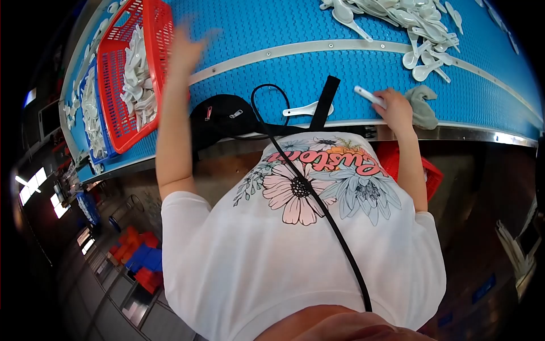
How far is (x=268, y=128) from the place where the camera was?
420 millimetres

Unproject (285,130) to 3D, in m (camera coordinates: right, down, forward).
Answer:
(0.003, -0.108, 0.402)

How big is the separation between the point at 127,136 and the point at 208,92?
37.6 centimetres

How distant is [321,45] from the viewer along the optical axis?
1.104ft

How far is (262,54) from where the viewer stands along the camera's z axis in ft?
1.21

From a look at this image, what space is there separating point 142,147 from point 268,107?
603 mm

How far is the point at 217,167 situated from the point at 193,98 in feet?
3.12

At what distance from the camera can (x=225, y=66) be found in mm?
395

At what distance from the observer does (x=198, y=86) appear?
1.418 ft

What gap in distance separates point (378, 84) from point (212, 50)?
467mm

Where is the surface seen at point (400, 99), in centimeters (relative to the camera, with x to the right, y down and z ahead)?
(26.1, -17.3, 30.1)

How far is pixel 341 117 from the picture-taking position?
0.42 metres

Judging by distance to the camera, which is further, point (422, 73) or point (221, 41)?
point (221, 41)

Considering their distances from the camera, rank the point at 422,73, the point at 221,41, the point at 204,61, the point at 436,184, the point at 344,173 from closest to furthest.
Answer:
1. the point at 344,173
2. the point at 422,73
3. the point at 221,41
4. the point at 204,61
5. the point at 436,184

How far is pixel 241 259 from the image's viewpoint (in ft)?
0.54

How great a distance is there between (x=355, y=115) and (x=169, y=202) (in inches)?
18.08

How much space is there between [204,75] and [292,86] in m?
0.26

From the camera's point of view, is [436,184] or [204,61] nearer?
[204,61]

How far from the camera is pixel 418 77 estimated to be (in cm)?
29.6

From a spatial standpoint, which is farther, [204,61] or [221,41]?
[204,61]

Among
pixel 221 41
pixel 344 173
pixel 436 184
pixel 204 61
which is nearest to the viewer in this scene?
pixel 344 173

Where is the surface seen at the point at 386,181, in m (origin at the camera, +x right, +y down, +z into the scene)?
(0.142, 0.007, 0.215)

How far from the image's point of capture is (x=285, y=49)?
0.36 meters
